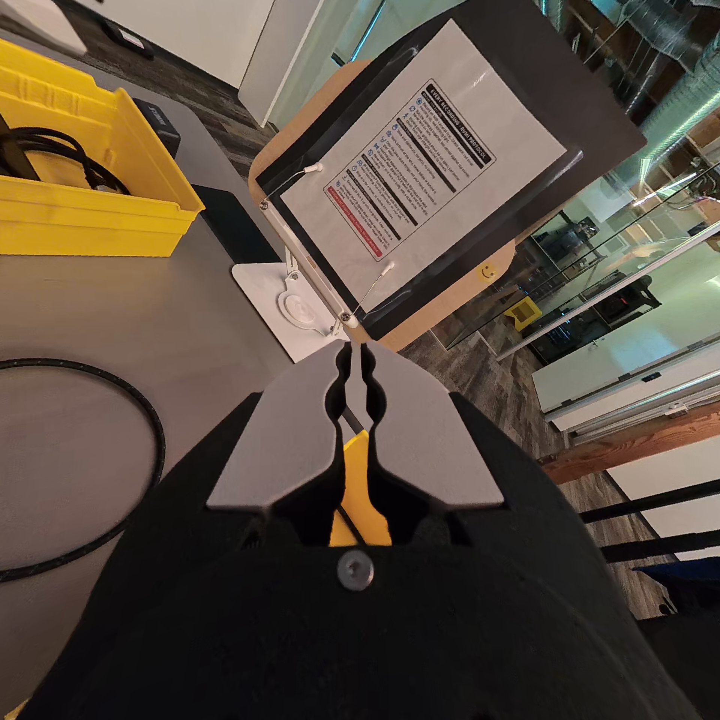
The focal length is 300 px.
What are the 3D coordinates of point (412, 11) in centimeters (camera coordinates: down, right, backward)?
(-395.4, 59.3, -342.3)

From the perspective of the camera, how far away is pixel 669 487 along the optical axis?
3.810 meters

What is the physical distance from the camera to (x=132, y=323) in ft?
1.159

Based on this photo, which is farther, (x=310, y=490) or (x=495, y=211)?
(x=495, y=211)

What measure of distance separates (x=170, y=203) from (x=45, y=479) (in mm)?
300

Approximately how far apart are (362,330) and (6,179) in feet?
1.150

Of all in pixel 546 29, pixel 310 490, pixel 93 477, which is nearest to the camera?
pixel 310 490

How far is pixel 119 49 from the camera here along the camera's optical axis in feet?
6.616

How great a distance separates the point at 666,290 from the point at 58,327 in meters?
5.814

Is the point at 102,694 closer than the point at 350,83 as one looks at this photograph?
Yes

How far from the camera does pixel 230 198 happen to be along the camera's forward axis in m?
0.614

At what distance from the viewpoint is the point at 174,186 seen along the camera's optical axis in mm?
397

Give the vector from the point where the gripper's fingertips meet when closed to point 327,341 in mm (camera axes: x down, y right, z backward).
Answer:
(-29, -60, -422)

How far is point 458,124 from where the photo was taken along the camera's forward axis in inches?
13.96

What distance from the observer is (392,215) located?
15.27 inches

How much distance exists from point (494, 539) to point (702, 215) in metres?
5.162

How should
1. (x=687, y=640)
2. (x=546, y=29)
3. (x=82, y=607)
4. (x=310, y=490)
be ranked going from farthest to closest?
(x=687, y=640) → (x=546, y=29) → (x=82, y=607) → (x=310, y=490)

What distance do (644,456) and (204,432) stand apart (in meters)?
3.065

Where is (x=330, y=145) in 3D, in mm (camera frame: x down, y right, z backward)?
(-284, -39, -399)

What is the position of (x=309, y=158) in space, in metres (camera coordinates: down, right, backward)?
(-0.273, -0.068, -0.408)

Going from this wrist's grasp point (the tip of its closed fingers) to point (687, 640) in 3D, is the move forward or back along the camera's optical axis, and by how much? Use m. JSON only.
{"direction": "forward", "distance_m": 0.628}

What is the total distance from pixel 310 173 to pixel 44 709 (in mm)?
475

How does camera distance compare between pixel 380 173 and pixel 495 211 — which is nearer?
pixel 495 211

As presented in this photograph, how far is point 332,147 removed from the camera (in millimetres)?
399

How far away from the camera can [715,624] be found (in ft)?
2.482

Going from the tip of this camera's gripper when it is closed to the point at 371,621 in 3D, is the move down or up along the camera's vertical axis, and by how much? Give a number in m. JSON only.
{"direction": "down", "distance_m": 0.045}

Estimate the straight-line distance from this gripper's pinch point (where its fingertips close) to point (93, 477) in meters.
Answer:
0.279
